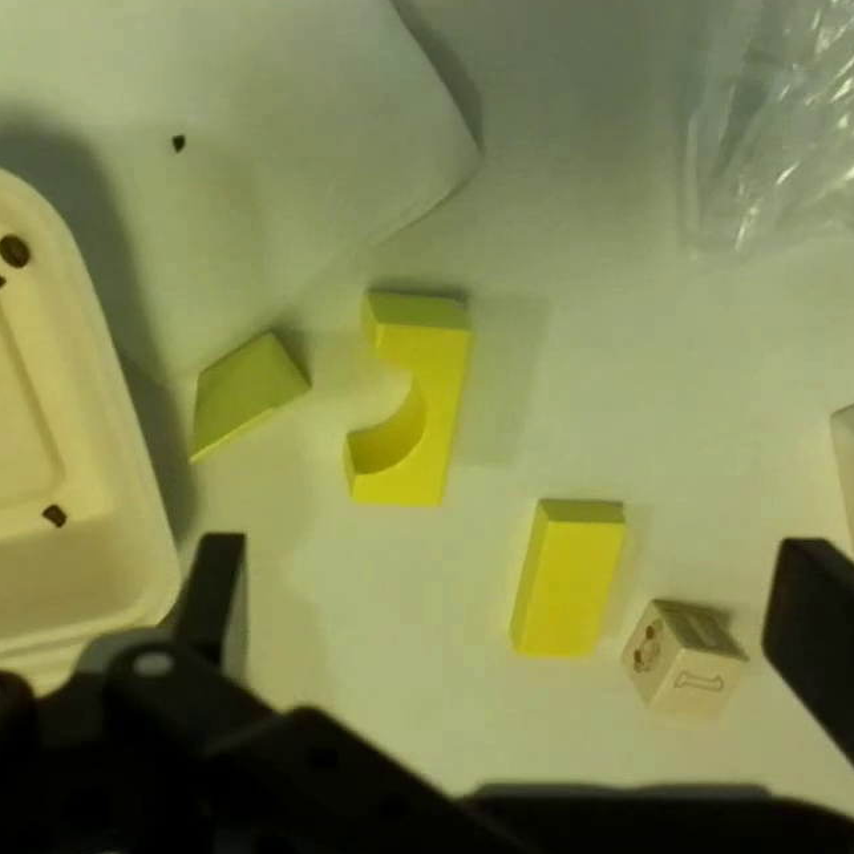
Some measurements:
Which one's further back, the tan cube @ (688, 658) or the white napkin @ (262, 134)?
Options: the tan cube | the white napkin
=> the tan cube
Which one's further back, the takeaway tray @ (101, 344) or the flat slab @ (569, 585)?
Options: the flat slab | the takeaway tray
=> the flat slab
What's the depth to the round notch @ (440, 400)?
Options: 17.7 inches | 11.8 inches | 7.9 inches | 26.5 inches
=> 11.8 inches
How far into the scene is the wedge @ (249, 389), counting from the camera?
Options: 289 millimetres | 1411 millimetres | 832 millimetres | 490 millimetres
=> 289 millimetres
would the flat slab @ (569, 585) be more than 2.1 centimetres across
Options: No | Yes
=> Yes
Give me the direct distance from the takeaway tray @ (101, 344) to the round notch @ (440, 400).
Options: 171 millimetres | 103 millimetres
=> 103 millimetres
